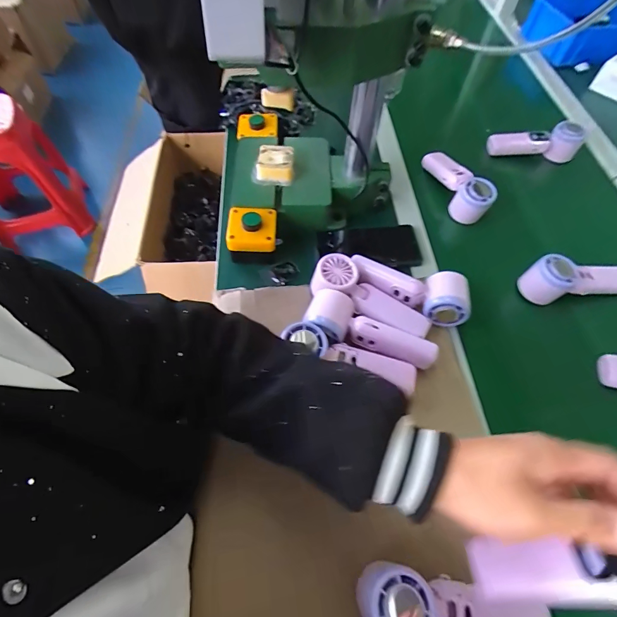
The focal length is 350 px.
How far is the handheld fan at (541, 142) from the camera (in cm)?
66.6
